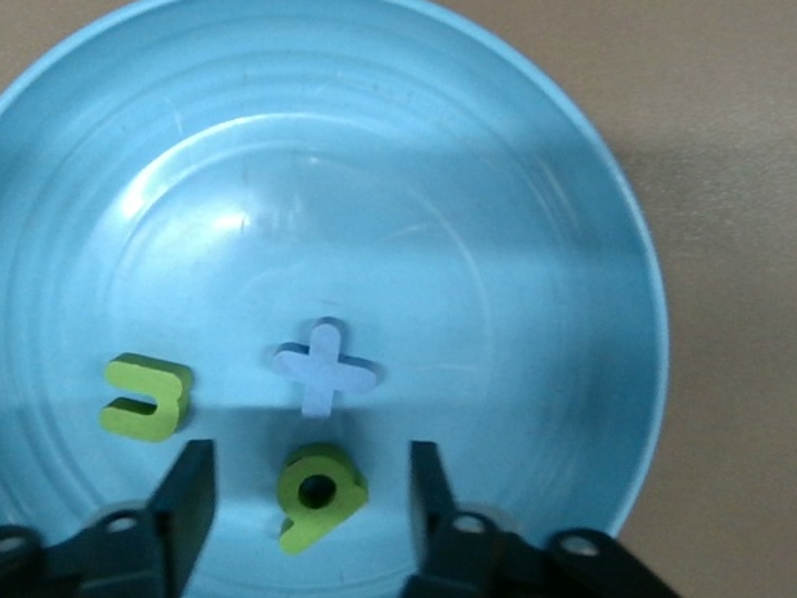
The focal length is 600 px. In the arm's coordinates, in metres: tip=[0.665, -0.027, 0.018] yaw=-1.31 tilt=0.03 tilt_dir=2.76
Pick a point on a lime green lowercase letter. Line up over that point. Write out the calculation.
Lime green lowercase letter: at (320, 497)
Spot straight below the gripper: (313, 474)
Error right in the image ≈ 0.002 m
Error up in the image ≈ -0.009 m
Image right, in the arm's axes = (cos(yaw), sin(yaw)) = (cos(-1.31), sin(-1.31)) = (0.258, -0.966)
Image up, in the arm's axes = (-sin(yaw), cos(yaw)) = (0.966, 0.258)
Move = error right × image right + error up × image up = 0.002 × (0.258, -0.966) + (-0.009) × (0.966, 0.258) = (-0.008, -0.004) m
Goal = tip + move = (0.665, -0.027) + (-0.008, -0.004) = (0.657, -0.031) m
Length of the move = √((-0.008)² + (-0.004)²) = 0.009 m
Already lined up (within 0.02 m)? 0.009 < 0.02, so yes
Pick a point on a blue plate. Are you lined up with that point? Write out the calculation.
Blue plate: at (298, 94)
Spot straight below the gripper: (313, 474)
Error right in the image ≈ 0.000 m
Error up in the image ≈ 0.109 m
Image right, in the arm's axes = (cos(yaw), sin(yaw)) = (cos(-1.31), sin(-1.31)) = (0.258, -0.966)
Image up, in the arm's axes = (-sin(yaw), cos(yaw)) = (0.966, 0.258)
Move = error right × image right + error up × image up = 0.000 × (0.258, -0.966) + 0.109 × (0.966, 0.258) = (0.105, 0.028) m
Goal = tip + move = (0.665, -0.027) + (0.105, 0.028) = (0.770, 0.001) m
Length of the move = √(0.105² + 0.028²) = 0.109 m
Lined up (within 0.02 m)? 0.109 ≥ 0.02, so no
